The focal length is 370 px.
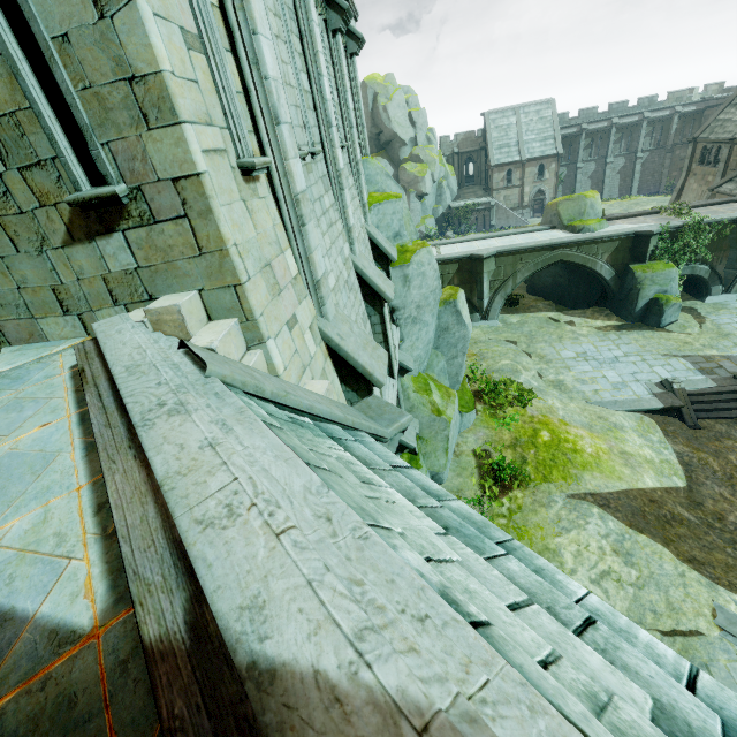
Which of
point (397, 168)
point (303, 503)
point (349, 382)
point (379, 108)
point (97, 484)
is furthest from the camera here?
point (397, 168)

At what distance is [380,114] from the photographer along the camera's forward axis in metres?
46.2

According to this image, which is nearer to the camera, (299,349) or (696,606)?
(299,349)

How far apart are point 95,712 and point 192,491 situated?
0.65 m

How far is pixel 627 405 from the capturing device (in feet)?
54.3

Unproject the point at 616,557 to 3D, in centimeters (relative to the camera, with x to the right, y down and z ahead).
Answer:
(728, 555, 1080)

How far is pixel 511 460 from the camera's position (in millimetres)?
13430

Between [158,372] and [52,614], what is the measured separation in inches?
46.7

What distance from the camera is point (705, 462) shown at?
14.3 m

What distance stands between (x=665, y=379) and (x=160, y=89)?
21.3m

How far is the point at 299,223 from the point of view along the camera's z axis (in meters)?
4.71

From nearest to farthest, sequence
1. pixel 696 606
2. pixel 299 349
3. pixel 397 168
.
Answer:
pixel 299 349, pixel 696 606, pixel 397 168

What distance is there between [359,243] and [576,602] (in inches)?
348

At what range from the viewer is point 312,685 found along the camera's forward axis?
77 cm

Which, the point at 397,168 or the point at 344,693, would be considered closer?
the point at 344,693

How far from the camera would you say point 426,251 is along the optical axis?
12188 mm

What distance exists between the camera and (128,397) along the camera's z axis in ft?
6.42

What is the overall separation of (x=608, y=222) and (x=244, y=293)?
28022 mm

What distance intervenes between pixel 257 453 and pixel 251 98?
398 centimetres

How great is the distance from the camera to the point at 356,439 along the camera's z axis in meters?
3.49

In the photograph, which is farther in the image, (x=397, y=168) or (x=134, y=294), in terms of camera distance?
(x=397, y=168)

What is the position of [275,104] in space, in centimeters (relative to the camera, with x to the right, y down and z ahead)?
(-103, -293, 409)

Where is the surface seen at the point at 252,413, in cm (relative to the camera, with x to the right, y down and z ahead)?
(-67, 26, 214)
